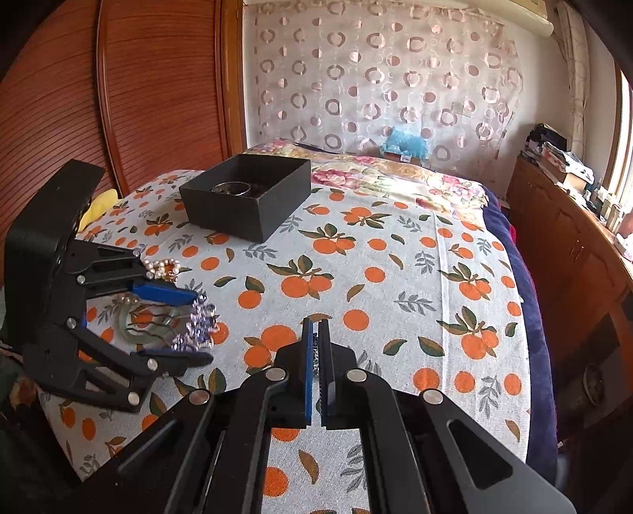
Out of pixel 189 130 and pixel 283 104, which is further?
pixel 283 104

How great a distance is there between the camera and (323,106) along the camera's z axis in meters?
1.744

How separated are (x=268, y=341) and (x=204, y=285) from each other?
91mm

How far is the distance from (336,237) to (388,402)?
0.222 meters

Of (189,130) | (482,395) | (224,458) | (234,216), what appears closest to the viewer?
(224,458)

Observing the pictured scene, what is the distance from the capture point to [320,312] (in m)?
0.200

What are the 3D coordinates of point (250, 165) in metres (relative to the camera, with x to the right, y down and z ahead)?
(-0.100, -0.156, 0.342)

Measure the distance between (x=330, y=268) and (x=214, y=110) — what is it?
4.352 ft

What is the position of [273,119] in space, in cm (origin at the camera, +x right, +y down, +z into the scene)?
(-39.4, -137.7, 196.4)

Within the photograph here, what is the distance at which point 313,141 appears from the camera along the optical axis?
2002mm

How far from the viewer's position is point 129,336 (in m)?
0.170

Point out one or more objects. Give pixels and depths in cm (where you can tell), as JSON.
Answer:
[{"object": "orange-print cloth", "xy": [395, 276], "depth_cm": 22.9}, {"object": "wooden headboard", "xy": [79, 99]}, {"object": "black open box", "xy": [247, 194]}, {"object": "wooden cabinet", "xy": [573, 245]}]

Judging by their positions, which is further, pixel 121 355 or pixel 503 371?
pixel 503 371

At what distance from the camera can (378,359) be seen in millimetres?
167

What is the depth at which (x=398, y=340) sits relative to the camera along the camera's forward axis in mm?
179

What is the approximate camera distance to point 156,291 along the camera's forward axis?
0.163 metres

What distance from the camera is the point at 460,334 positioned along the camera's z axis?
0.179 meters

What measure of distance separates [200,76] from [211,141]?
398mm
